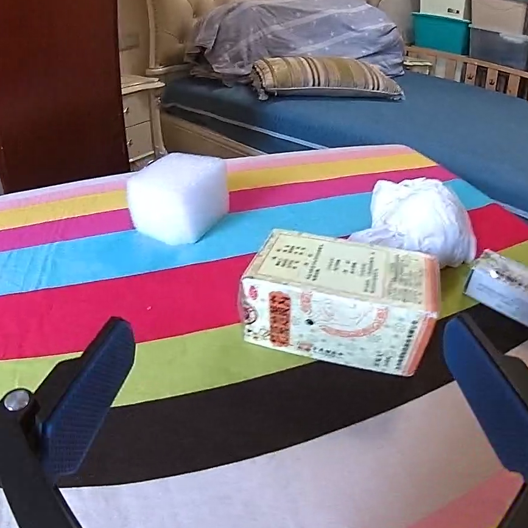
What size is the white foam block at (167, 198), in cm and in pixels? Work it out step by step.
Real span ≈ 8.4 cm
Endpoints: (127, 198), (228, 198)
Span in the image = 228 - 127 = 101 px
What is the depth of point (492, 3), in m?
2.475
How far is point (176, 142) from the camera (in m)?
1.750
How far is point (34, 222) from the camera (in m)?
0.308
